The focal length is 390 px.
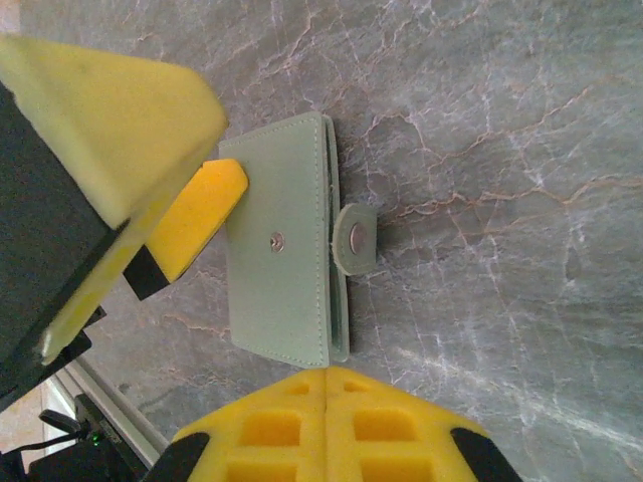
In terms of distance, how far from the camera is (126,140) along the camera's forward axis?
0.070 meters

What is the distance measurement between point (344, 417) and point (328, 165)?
0.109 m

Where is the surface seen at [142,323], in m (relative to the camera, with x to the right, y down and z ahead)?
(-0.153, 0.072, 0.325)

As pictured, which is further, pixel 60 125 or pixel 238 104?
pixel 238 104

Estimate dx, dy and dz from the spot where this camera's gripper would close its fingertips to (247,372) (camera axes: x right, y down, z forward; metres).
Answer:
(-0.046, 0.043, 0.134)

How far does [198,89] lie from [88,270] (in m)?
0.045

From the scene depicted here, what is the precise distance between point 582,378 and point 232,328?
5.99 inches

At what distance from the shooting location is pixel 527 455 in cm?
12.4

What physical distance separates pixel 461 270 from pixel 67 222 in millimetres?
114

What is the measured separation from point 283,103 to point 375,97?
53mm

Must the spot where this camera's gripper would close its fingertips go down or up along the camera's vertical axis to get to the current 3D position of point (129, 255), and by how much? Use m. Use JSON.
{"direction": "up", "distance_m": 0.031}

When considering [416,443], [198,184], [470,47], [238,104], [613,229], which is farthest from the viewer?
[238,104]

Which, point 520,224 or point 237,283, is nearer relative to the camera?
point 520,224

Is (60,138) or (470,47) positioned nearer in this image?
(60,138)

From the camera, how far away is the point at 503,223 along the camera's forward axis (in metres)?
0.123

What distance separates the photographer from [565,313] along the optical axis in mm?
114

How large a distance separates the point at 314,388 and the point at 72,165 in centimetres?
6.0

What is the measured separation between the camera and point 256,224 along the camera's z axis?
0.181 meters

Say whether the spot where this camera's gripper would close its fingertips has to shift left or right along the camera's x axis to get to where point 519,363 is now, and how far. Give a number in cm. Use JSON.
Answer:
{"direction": "right", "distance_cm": 6.1}

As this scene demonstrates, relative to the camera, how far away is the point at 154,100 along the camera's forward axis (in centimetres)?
7.7

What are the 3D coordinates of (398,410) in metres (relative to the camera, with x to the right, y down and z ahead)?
(0.013, 0.031, 0.071)

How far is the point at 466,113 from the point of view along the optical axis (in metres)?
0.128

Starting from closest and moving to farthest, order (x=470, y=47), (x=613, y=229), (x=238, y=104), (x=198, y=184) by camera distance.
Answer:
1. (x=613, y=229)
2. (x=470, y=47)
3. (x=198, y=184)
4. (x=238, y=104)

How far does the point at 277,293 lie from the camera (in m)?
0.171

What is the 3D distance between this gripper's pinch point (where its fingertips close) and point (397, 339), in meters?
0.067

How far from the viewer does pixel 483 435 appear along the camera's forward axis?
2.45 inches

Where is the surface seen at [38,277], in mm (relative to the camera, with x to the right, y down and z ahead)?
(-46, 6, 63)
